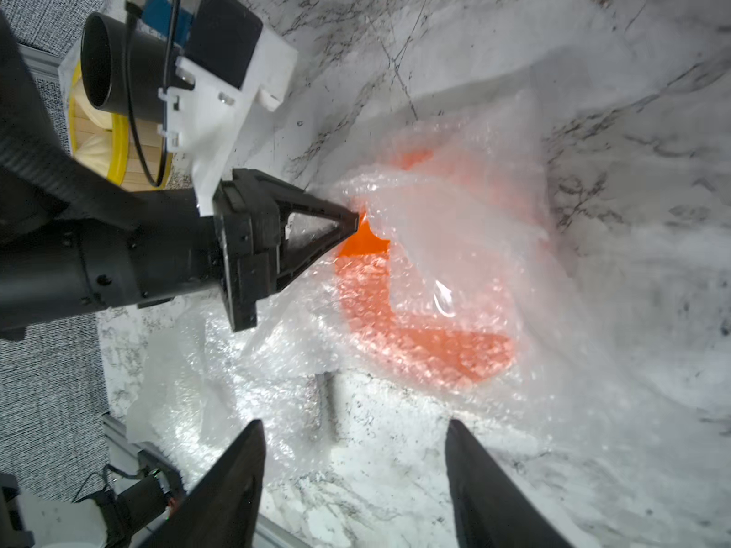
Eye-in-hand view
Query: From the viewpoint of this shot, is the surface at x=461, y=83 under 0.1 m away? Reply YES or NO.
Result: NO
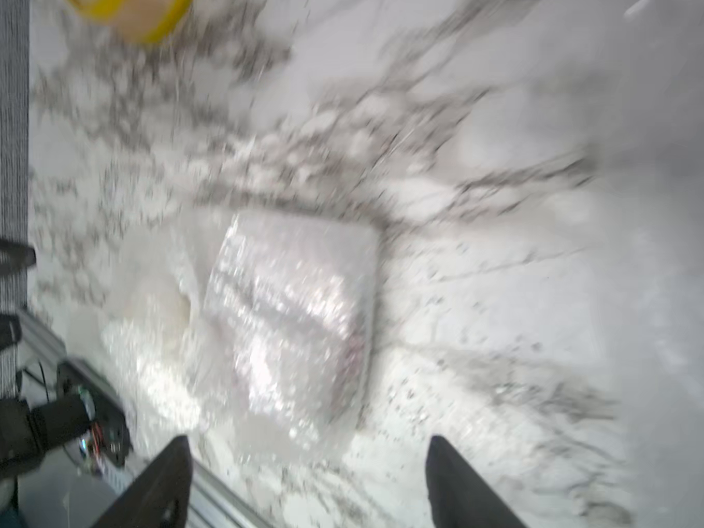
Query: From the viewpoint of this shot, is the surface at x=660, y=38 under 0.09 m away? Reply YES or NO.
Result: NO
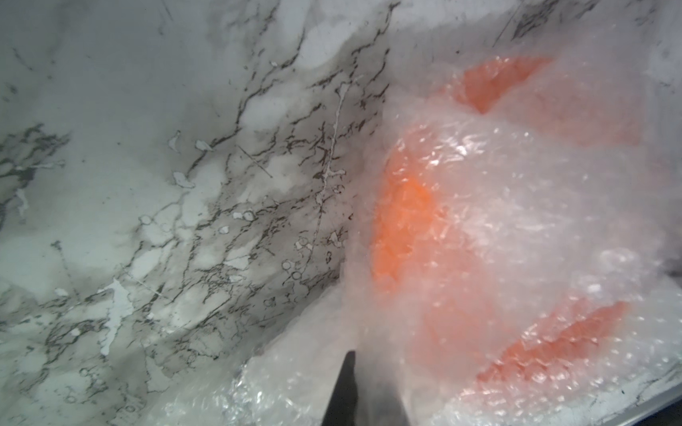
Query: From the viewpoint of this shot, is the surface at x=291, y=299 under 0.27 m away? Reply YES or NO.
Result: YES
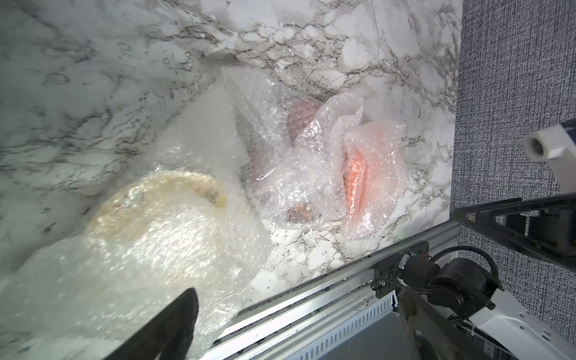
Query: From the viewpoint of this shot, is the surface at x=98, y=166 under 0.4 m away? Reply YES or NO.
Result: YES
